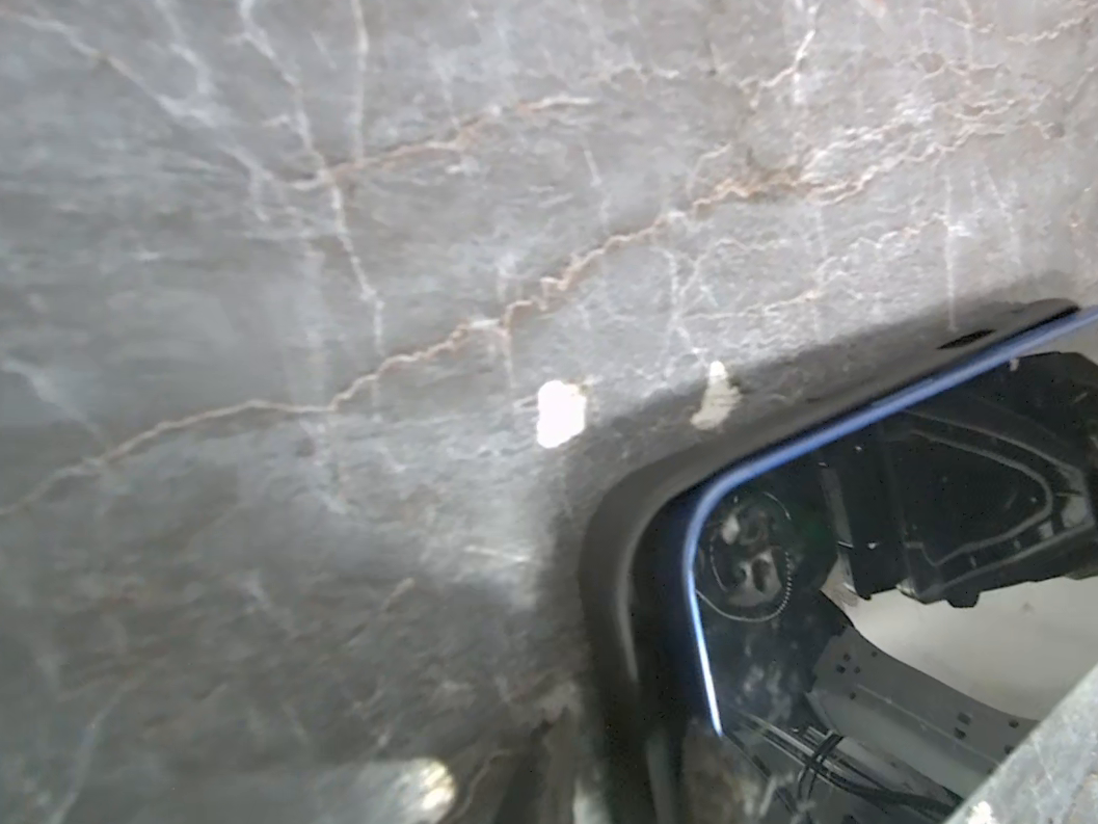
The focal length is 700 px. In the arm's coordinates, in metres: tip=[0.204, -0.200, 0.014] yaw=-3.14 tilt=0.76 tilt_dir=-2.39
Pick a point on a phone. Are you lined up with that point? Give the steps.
Phone: pixel (931, 485)
Going straight down, the gripper lands at: (617, 756)
Error right in the picture ≈ 0.063 m
Error up in the picture ≈ 0.030 m
Picture right, in the arm's axes = (cos(yaw), sin(yaw)) = (cos(-3.14), sin(-3.14)) = (-1.000, -0.002)
Picture up, in the arm's axes = (-sin(yaw), cos(yaw)) = (0.002, -1.000)
Move = error right × picture right + error up × picture up = 0.063 × (-1.000, -0.002) + 0.030 × (0.002, -1.000) = (-0.063, -0.030) m
New position = tip + move = (0.204, -0.200) + (-0.063, -0.030) = (0.141, -0.230) m
Length of the move = √((-0.063)² + (-0.030)²) = 0.070 m
Lined up (within 0.02 m)? 0.070 ≥ 0.02, so no
